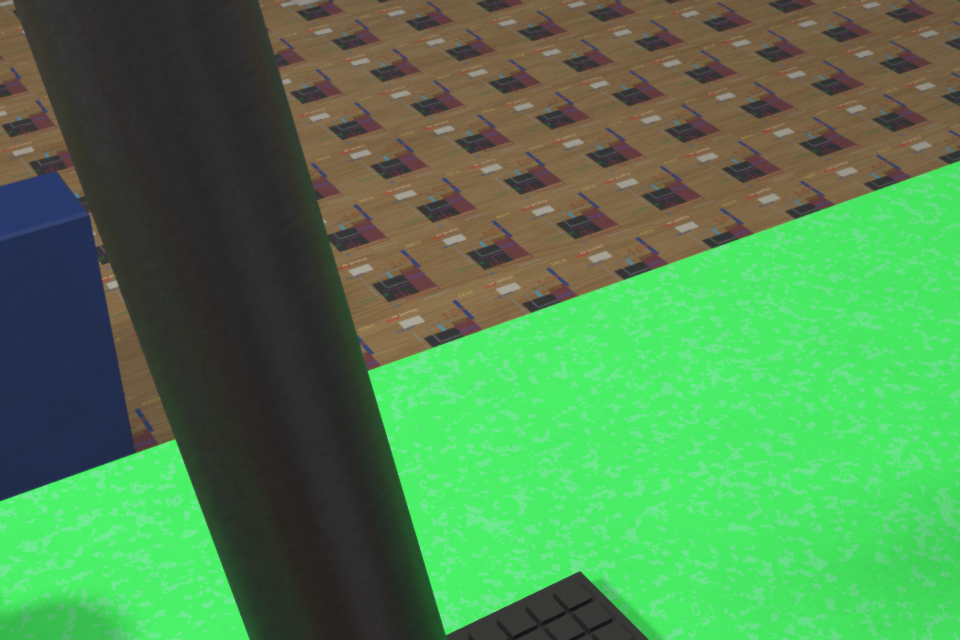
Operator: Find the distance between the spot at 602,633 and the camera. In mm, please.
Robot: Looks like 867 millimeters.
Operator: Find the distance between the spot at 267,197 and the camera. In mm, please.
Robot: Looks like 398 millimeters.
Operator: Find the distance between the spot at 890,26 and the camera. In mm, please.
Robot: Looks like 3278 millimeters.
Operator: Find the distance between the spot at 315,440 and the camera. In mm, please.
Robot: Looks like 427 millimeters.
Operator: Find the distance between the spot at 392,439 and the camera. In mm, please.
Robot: Looks like 1037 millimeters.
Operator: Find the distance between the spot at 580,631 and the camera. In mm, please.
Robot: Looks like 868 millimeters.
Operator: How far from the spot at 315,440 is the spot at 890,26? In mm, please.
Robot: They're about 3060 millimeters apart.
